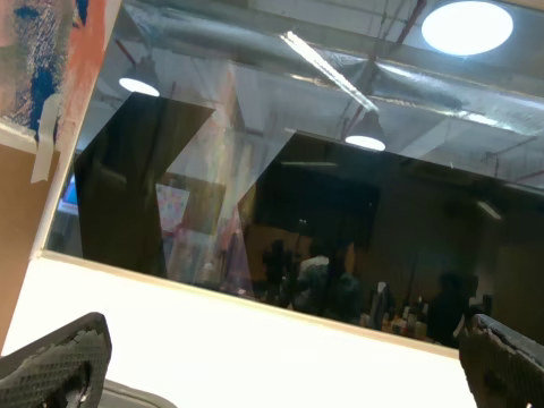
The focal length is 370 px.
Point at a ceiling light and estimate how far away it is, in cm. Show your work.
Position in the image: (468, 26)
Edges: (422, 28), (512, 28)
Size in the image = 512 - 422 = 90 px
Real size ≈ 23.4 cm
Distance = focal length × real size / size in the image = 370 × 23.4 / 90 = 96.2 cm
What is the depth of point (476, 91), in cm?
92.6
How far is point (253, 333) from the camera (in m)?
0.816
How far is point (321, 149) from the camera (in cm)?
90.5
